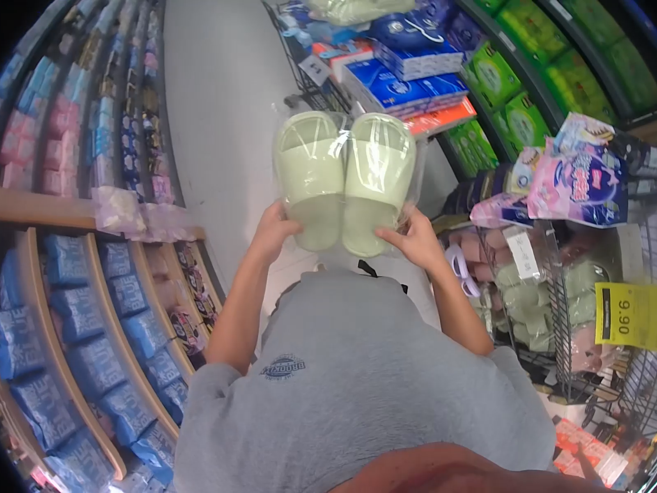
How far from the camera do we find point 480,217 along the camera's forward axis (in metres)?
0.618

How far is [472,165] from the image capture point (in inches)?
49.70

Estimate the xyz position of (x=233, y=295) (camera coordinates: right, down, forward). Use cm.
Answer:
(-15.7, 7.9, 39.0)

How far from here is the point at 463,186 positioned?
1.105m

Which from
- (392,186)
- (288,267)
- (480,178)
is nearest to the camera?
(392,186)

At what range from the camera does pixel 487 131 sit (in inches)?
43.97

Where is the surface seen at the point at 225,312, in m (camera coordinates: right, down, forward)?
(-0.171, 0.106, 0.384)

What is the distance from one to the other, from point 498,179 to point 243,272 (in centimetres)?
94.2

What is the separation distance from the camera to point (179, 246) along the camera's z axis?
1179mm

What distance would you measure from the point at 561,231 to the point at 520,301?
11.46 inches

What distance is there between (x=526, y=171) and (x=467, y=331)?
0.542 meters

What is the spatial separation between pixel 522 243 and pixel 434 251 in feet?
0.998

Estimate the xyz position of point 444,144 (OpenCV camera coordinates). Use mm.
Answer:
(746, -681, 1445)

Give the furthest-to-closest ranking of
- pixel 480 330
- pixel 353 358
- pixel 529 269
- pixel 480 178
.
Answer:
pixel 480 178 → pixel 529 269 → pixel 480 330 → pixel 353 358

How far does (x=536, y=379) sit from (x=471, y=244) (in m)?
0.646

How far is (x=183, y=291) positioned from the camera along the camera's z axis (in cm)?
102.3

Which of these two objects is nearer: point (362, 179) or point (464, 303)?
point (362, 179)

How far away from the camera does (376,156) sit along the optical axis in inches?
12.87

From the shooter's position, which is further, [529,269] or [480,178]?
[480,178]

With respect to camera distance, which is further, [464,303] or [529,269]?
[529,269]

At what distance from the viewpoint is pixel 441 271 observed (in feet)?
1.258

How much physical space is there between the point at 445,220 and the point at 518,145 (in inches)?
21.99

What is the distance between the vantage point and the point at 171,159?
1.403 metres
